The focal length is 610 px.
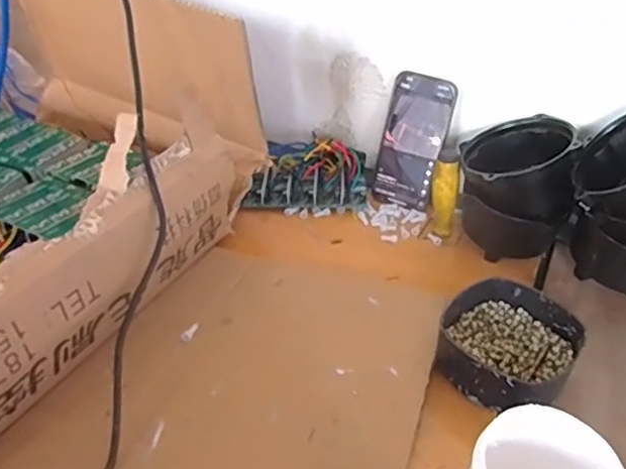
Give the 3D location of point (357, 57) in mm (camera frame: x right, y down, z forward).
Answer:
(59, -225, 781)

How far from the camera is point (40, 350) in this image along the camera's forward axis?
1.611 feet

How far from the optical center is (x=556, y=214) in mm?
661

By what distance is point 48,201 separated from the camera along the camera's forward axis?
64.0 centimetres

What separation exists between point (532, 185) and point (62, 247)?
1.452ft

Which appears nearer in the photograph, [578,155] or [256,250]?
[578,155]

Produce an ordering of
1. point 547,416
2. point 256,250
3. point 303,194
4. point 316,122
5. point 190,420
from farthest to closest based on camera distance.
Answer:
1. point 316,122
2. point 303,194
3. point 256,250
4. point 190,420
5. point 547,416

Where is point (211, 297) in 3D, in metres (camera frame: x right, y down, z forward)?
(-0.099, 0.063, 0.630)

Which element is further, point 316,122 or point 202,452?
point 316,122

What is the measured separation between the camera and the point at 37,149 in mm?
711

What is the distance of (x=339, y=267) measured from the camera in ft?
2.250

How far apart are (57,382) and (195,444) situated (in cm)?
13.7

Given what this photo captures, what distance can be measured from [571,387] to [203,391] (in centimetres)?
33.1

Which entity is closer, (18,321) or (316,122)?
(18,321)

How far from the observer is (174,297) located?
2.066 ft

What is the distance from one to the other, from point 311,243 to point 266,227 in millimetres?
59

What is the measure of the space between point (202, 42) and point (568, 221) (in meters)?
0.452

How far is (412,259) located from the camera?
70.0 centimetres

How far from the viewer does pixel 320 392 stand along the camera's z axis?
20.77 inches

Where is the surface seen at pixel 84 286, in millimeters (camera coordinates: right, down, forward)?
(-179, 42, 510)

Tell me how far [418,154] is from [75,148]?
0.399m

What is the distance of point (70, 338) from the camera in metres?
0.518

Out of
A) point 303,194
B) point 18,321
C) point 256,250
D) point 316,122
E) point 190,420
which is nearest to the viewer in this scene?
point 18,321
